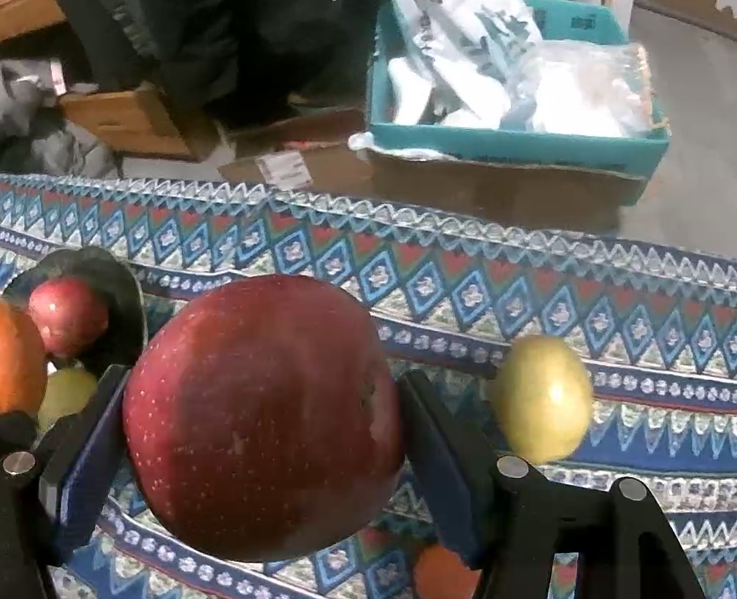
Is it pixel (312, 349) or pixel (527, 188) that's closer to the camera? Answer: pixel (312, 349)
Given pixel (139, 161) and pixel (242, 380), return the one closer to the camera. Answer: pixel (242, 380)
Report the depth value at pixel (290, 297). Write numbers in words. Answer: nine centimetres
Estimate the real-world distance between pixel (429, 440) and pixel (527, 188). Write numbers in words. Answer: forty-six centimetres
